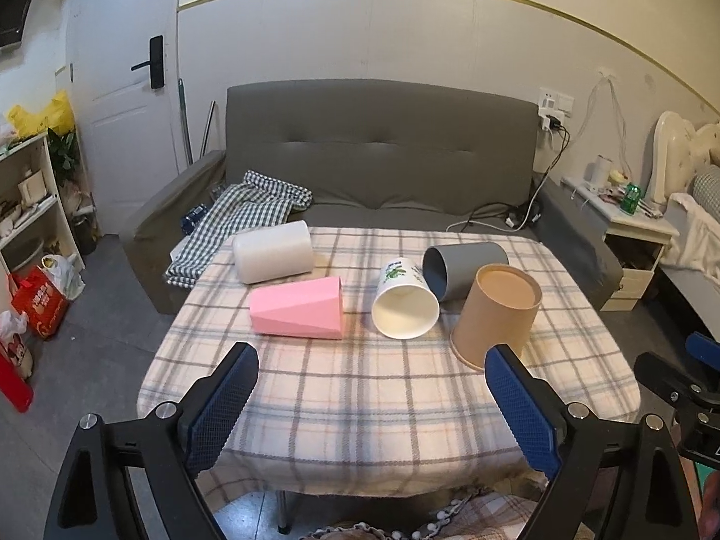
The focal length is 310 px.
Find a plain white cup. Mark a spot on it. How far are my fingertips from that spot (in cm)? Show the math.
Where the fingertips would meet: at (370, 342), depth ≈ 13.1 cm
Plain white cup: at (273, 252), depth ≈ 37.9 cm
Forward = object depth - fingertip depth = 37.9 - 13.1 = 24.8 cm
Right of the fingertips ≈ -12.4 cm
Down from the fingertips ≈ -4.7 cm
Straight-line distance = √(forward² + right² + down²) = √(24.8² + (-12.4)² + (-4.7)²) = 28.1 cm
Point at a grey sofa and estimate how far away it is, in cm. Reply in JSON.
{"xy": [376, 160], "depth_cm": 102.9}
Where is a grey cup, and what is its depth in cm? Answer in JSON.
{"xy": [465, 267], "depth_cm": 36.1}
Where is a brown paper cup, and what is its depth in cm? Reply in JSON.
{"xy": [497, 315], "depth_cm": 26.8}
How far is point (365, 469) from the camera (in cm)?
21.6
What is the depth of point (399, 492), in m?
0.23
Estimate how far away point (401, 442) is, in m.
0.24
